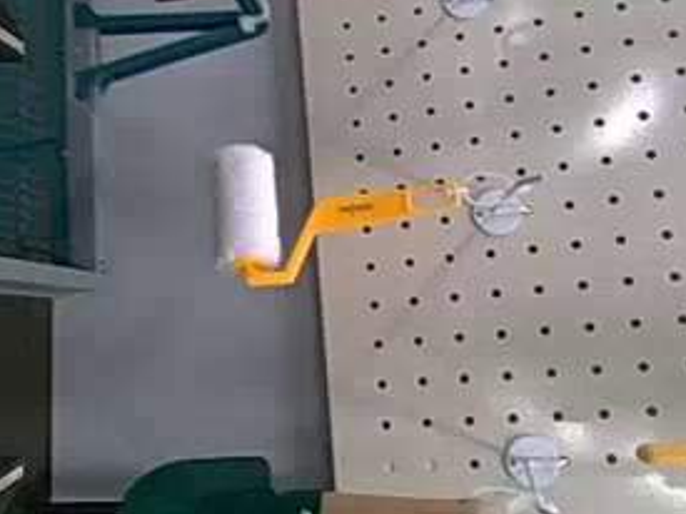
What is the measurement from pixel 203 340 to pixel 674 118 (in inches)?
15.44

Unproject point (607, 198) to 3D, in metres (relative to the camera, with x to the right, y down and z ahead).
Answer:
(0.185, -0.041, 0.400)

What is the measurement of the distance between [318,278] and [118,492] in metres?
0.250

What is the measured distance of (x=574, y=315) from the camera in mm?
391

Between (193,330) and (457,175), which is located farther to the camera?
(193,330)

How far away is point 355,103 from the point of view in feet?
1.432

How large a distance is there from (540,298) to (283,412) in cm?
21.3

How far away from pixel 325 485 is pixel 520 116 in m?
0.319

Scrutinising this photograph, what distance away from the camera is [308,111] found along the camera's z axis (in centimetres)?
44.1

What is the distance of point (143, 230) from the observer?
1.560 ft

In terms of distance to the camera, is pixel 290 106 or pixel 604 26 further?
pixel 290 106

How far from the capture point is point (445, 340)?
0.398 meters

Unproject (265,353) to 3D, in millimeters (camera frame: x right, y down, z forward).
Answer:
(-65, 79, 441)

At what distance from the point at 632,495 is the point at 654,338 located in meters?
0.104

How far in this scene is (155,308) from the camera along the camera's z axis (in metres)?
0.460

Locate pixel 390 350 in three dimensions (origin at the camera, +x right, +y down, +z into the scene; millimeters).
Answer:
(33, 69, 401)

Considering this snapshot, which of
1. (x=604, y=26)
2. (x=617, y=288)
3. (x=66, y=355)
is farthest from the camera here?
(x=66, y=355)

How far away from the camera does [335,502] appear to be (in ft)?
0.998

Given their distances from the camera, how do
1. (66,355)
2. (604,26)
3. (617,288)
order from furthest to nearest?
(66,355)
(604,26)
(617,288)

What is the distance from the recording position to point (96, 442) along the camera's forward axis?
0.448 m

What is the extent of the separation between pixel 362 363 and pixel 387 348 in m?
0.021

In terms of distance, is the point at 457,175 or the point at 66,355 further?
the point at 66,355

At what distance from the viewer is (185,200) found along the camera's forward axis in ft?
1.557
